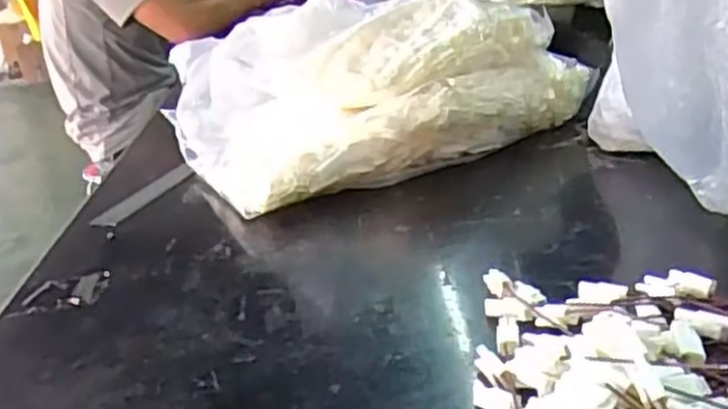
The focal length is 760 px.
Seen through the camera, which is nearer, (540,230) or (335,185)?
(540,230)

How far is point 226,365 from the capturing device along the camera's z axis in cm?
41.8

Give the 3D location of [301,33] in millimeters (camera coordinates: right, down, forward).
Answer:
(-69, -189, 843)

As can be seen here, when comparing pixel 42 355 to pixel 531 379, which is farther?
pixel 42 355

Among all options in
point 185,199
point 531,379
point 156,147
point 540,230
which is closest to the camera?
point 531,379

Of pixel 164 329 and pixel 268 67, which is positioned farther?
pixel 268 67

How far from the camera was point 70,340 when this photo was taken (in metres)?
0.471

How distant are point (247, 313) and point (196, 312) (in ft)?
0.116

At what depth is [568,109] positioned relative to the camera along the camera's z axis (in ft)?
2.318

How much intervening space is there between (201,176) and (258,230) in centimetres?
14.2

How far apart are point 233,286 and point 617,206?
28.6 centimetres

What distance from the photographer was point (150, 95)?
215.0cm

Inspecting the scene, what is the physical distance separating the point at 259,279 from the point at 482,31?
0.311 meters

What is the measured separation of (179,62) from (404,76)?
71.1 centimetres

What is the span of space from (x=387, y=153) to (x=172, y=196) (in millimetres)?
223

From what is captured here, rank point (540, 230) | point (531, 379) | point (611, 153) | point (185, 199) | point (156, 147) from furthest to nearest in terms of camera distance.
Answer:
point (156, 147) > point (185, 199) > point (611, 153) > point (540, 230) > point (531, 379)

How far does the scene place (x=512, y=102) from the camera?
649mm

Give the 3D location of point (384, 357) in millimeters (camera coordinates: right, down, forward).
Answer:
(11, 79, 395)

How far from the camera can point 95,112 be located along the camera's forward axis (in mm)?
2095

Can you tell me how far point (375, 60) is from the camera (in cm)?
69.4

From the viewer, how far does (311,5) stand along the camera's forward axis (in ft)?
2.781

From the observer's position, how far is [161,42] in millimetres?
2041

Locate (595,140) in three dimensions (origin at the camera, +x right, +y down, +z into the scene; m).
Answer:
(0.197, -0.055, 0.638)
